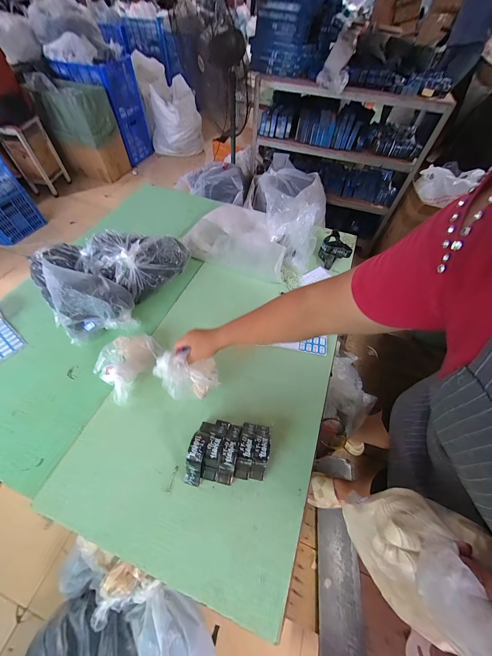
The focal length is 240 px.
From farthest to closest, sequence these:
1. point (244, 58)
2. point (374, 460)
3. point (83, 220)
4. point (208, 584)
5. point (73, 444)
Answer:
point (83, 220), point (244, 58), point (374, 460), point (73, 444), point (208, 584)

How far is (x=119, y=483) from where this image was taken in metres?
0.503

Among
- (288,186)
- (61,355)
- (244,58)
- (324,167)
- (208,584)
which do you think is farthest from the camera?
(324,167)

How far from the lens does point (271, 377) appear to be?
2.237 ft

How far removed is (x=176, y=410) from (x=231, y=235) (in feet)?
2.138

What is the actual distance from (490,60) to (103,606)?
3.370 meters

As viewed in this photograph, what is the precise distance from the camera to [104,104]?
6.407 ft

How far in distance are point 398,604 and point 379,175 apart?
7.347 feet

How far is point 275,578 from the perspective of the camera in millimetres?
425

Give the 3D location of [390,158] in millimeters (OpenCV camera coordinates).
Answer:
(866, -1017, 1437)

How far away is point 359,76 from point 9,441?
6.723ft

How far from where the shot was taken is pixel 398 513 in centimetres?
34.0

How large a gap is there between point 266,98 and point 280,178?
63.7 cm

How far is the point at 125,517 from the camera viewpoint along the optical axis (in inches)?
18.47

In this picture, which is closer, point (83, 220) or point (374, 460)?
point (374, 460)

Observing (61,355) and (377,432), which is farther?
(377,432)

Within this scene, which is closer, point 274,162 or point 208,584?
point 208,584

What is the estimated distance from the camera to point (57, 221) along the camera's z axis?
1957 mm

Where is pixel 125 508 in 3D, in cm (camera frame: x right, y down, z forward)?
(-24.0, 36.1, 47.8)

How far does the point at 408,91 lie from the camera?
3.920 feet

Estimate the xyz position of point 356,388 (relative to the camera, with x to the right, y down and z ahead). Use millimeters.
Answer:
(406, 222, 877)

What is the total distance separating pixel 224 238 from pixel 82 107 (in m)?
2.018

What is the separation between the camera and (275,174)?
1607mm
